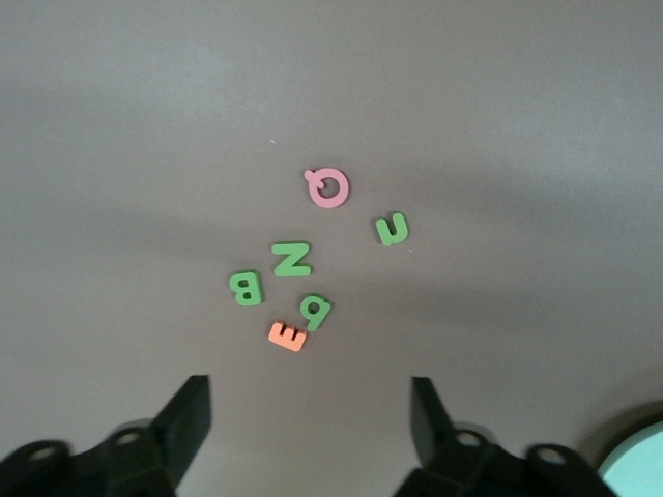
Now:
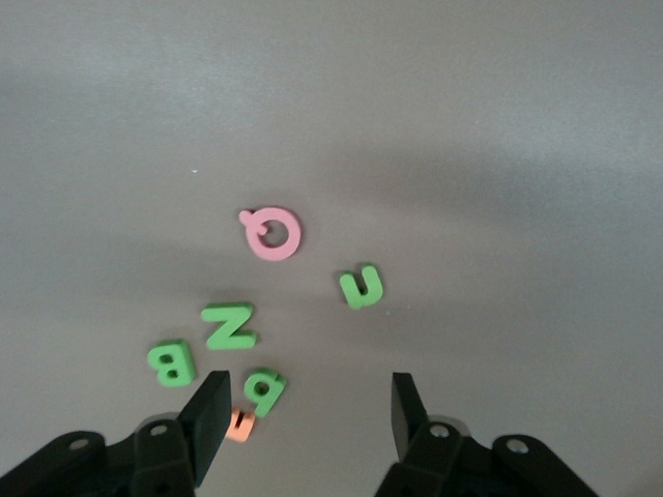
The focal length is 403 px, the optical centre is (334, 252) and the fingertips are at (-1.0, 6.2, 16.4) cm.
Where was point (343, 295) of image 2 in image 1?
[378, 235]
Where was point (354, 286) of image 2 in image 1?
[387, 228]
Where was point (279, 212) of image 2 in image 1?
[333, 172]
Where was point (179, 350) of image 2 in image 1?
[253, 277]
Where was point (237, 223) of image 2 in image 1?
[302, 179]
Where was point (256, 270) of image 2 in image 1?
[314, 215]
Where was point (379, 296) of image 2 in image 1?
[405, 236]
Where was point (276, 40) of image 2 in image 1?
[337, 47]
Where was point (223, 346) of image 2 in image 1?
[286, 273]
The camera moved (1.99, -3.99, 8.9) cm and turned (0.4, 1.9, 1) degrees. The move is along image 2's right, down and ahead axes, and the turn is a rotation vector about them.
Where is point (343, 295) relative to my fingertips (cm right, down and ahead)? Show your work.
Match in image 1: (378, 235)
Lens distortion: small
Without the rotation = (378, 235) rotated by (-0.4, -1.9, -1) degrees = (364, 237)
Disparity in y = 237 - 295 = -58 px
Pixels from centre = 237 - 252 = -15 px
Depth = (focal length * move down - pixels from centre * move ahead) / disparity = (403 * (-3.99) - (-15) * 8.9) / (-58) = (-1607.97 - (-133.5)) / (-58) = -1474.47 / (-58) = 25.4 cm
Right of the camera = (x - centre x) * depth / focal length = (343 - 334) * 25.4 / 403 = 0.6 cm
Down from the camera = (y - centre y) * depth / focal length = (295 - 252) * 25.4 / 403 = 2.7 cm
From the fingertips = (right, down, depth) - fingertips = (0.6, 2.7, 25.4) - (-1.0, 6.2, 16.4) = (1.6, -3.5, 9.0) cm
Between the fingers? no
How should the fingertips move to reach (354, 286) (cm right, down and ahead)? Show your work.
Match in image 1: (387, 228)
Lens distortion: small
Without the rotation = (387, 228) rotated by (-0.4, -1.9, -1) degrees = (373, 230)
Disparity in y = 230 - 286 = -56 px
Pixels from centre = 230 - 252 = -22 px
Depth = (focal length * move down - pixels from centre * move ahead) / disparity = (403 * (-3.99) - (-22) * 8.9) / (-56) = (-1607.97 - (-195.8)) / (-56) = -1412.17 / (-56) = 25.2 cm
Right of the camera = (x - centre x) * depth / focal length = (354 - 334) * 25.2 / 403 = 1.3 cm
Down from the camera = (y - centre y) * depth / focal length = (286 - 252) * 25.2 / 403 = 2.1 cm
From the fingertips = (right, down, depth) - fingertips = (1.3, 2.1, 25.2) - (-1.0, 6.2, 16.4) = (2.3, -4.1, 8.8) cm
Between the fingers? no
